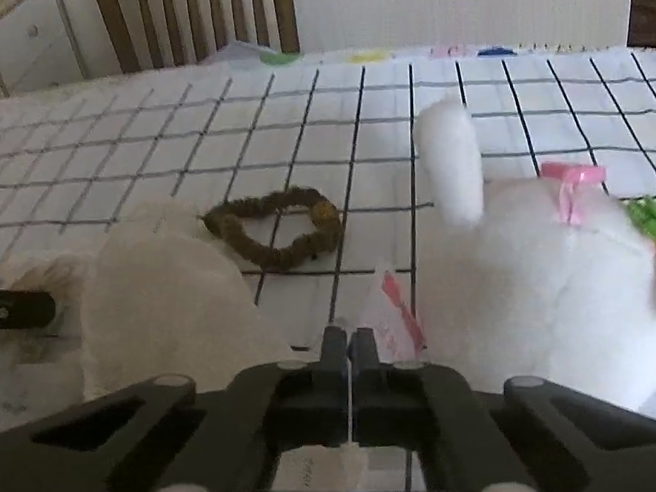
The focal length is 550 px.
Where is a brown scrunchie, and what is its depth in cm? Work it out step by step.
Position in the image: (226, 215)
Edge pixels: (226, 243), (340, 218)
Span in the image = sqrt((340 - 226)^2 + (243 - 218)^2) = 117 px
Physical span ≈ 6.2 cm
Depth = focal length * physical span / span in the image = 550 * 6.2 / 117 = 29.1 cm
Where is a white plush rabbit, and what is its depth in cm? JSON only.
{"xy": [539, 275], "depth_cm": 15.7}
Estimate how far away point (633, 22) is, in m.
2.175
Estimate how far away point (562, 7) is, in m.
1.089
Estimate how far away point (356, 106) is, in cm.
39.9
